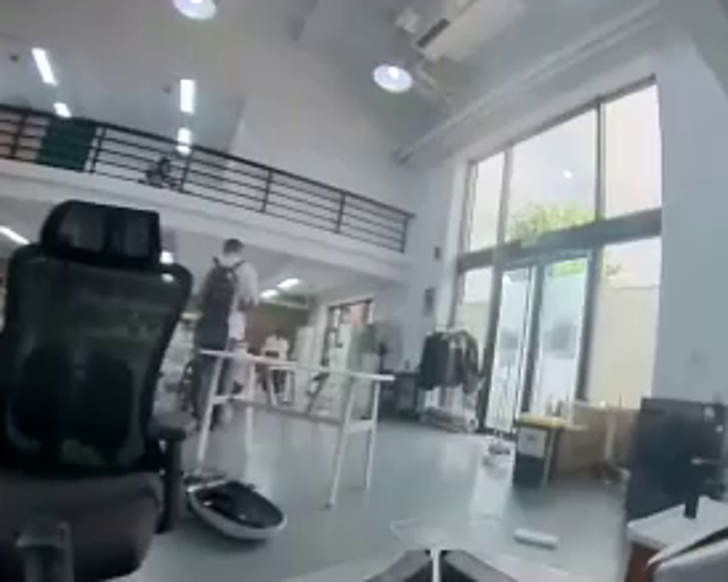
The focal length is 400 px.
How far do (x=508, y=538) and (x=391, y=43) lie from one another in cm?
668.0

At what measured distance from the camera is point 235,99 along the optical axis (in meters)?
6.205

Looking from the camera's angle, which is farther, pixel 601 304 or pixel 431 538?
pixel 601 304

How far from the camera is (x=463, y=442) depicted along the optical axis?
4365 millimetres

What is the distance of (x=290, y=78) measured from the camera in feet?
21.177

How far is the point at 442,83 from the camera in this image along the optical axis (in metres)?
5.879

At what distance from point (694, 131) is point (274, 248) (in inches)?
218.52

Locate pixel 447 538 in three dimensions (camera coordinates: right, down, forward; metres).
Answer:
(0.387, 1.218, 1.713)

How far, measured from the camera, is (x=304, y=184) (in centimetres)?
654.5

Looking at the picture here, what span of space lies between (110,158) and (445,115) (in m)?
5.275

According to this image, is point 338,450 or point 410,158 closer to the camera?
point 338,450

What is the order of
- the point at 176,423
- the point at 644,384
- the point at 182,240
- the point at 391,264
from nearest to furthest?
1. the point at 176,423
2. the point at 644,384
3. the point at 182,240
4. the point at 391,264

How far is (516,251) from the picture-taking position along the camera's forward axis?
516.7 cm

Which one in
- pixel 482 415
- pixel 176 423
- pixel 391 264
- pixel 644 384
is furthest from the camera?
pixel 391 264

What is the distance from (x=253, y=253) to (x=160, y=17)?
403.8cm

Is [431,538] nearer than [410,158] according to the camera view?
Yes

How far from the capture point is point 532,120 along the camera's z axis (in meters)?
5.199

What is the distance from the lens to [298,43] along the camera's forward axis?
644.1 cm

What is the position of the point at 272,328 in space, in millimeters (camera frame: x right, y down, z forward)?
(-1620, 635, 7077)

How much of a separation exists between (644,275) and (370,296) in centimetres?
462.8

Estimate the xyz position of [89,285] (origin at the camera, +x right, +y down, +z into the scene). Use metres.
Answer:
(-0.745, -0.032, 1.016)

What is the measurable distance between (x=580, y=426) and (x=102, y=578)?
11.804ft

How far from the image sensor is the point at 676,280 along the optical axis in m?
2.837
